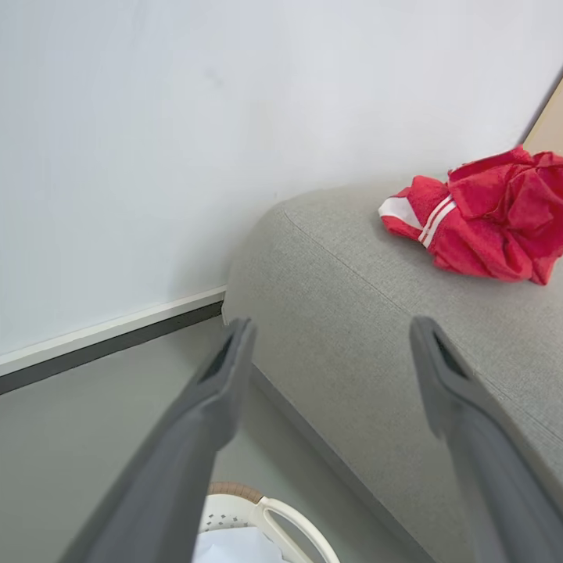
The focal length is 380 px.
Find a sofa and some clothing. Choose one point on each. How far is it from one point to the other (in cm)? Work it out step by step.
Sofa: pixel (525, 367), depth ≈ 38.9 cm
Clothing: pixel (494, 216), depth ≈ 42.6 cm
Offset across the image ≈ 16.4 cm
Depth offset = 42.6 - 38.9 = 3.7 cm
Total distance = √(offset across the image² + depth offset²) = √(16.4² + 3.7²) = 16.8 cm
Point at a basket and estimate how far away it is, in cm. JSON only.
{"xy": [259, 508], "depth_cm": 39.1}
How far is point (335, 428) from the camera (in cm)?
49.0
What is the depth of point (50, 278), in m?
0.476
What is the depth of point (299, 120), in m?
0.625
